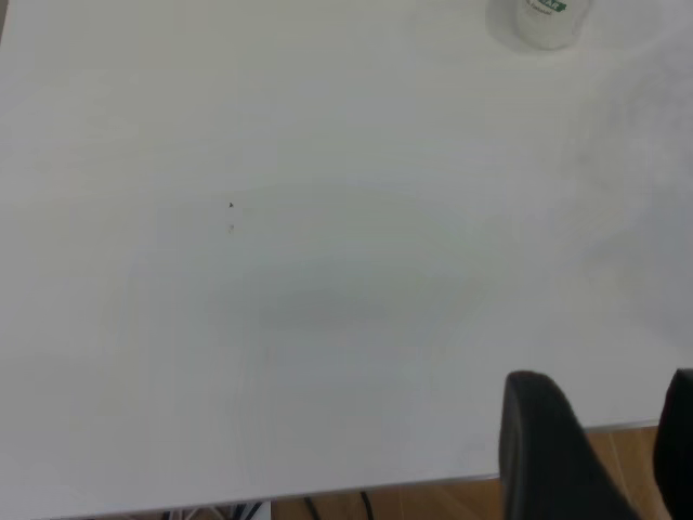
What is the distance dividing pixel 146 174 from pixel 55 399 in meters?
0.199

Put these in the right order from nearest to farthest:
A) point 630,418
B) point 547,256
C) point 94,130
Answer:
point 630,418
point 547,256
point 94,130

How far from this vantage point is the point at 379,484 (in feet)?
1.498

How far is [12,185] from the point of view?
57.1 centimetres

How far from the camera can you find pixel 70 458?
470 mm

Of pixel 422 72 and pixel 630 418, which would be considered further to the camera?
pixel 422 72

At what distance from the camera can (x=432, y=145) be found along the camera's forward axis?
57.7 centimetres

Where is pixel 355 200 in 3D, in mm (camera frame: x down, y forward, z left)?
(-56, 555, -2)

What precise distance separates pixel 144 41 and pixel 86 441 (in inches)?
14.82

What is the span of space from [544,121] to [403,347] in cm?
24.3

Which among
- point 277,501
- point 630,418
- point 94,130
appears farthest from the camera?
point 94,130

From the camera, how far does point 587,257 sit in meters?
0.526

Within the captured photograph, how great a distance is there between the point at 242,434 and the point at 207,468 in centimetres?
3.2

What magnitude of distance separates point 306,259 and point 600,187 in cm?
25.0

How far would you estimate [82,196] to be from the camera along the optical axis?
0.564 m

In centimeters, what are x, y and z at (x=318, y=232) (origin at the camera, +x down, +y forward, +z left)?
(-2.9, 54.3, 2.9)

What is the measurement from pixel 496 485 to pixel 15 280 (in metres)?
0.399

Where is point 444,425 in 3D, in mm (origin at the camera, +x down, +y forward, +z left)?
(112, 472, -64)

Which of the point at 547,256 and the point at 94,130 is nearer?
the point at 547,256

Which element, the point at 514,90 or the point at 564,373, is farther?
the point at 514,90

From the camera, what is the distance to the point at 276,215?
1.808 feet

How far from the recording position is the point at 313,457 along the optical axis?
0.465 metres

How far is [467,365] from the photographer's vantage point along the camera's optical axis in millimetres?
490
